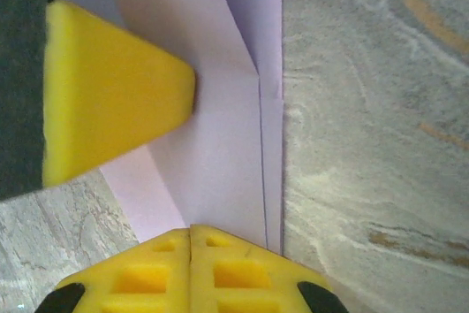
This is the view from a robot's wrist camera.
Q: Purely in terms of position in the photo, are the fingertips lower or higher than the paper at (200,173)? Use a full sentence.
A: In the photo, the fingertips appear lower than the paper at (200,173).
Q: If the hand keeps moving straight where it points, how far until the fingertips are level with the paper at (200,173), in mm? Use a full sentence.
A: Moving straight along its axis, the tool tip reaches the level of the paper at (200,173) after 6mm.
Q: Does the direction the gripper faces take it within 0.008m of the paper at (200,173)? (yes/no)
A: no
